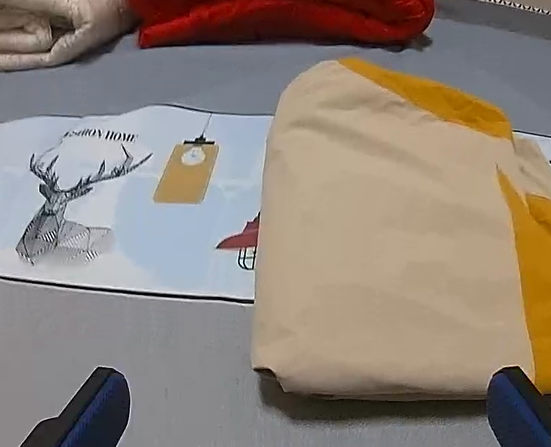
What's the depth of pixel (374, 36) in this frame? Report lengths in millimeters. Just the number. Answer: 780
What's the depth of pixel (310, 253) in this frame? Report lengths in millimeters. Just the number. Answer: 335
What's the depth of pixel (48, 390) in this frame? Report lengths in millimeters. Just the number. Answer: 325
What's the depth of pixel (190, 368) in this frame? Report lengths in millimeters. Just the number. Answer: 343
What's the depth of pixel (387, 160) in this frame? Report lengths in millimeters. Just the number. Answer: 403
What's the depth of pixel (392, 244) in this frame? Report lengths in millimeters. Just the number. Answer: 339
